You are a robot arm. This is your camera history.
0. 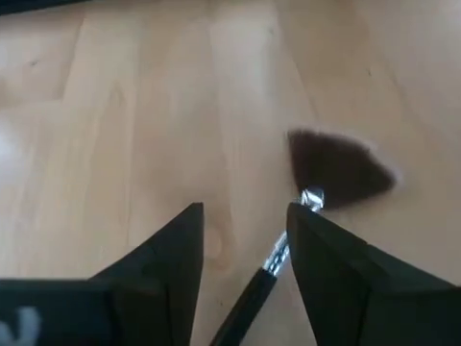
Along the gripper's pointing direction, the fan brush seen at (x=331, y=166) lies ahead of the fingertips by 1.4 inches.
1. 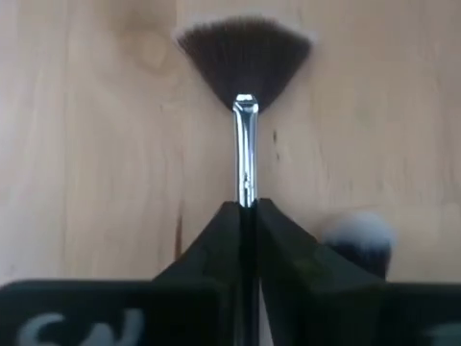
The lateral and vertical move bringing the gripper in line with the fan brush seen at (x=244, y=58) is 0.0 inches right and 2.2 inches up.
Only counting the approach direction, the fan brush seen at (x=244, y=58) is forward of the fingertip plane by 0.8 inches.
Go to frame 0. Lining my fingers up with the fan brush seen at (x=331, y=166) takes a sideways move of 1.6 inches right.
